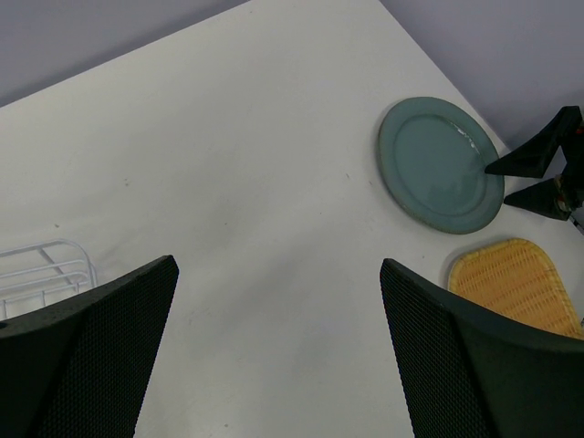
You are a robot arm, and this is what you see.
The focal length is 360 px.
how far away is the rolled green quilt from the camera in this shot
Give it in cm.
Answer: Rolled green quilt not found
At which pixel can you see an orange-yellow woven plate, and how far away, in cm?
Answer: (520, 283), 51.0 centimeters
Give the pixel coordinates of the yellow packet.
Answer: Not in this picture
